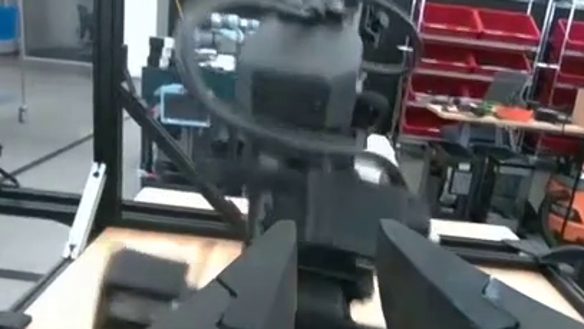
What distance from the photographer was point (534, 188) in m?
2.976

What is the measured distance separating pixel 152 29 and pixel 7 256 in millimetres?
2329

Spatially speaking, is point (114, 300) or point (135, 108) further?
point (135, 108)

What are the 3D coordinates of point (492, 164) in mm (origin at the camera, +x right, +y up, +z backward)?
(1197, 0, -2774)

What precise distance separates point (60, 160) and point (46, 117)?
43.69 inches

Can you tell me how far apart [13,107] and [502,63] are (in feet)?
13.360

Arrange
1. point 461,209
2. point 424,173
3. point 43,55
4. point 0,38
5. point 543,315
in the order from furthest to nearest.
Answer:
point 43,55, point 0,38, point 424,173, point 461,209, point 543,315

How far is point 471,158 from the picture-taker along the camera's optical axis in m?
2.801

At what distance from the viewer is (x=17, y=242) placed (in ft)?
7.231

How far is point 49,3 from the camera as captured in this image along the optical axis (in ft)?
13.735

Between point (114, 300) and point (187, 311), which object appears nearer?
point (187, 311)

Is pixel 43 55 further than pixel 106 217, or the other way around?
pixel 43 55

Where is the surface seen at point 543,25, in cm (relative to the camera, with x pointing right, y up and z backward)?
(200.6, 111.1, -368.9)

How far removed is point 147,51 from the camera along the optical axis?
257.9 cm

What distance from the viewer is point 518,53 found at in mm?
3631

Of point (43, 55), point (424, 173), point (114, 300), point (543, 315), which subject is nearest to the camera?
point (543, 315)

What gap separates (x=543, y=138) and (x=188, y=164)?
121.51 inches

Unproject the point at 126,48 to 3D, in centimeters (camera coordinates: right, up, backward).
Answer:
(-24.1, 17.0, -67.4)

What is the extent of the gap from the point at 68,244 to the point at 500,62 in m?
3.705

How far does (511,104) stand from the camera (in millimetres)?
3236

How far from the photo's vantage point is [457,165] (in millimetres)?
2791

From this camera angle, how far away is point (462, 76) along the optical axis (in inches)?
140.53

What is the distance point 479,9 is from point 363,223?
3.979 metres
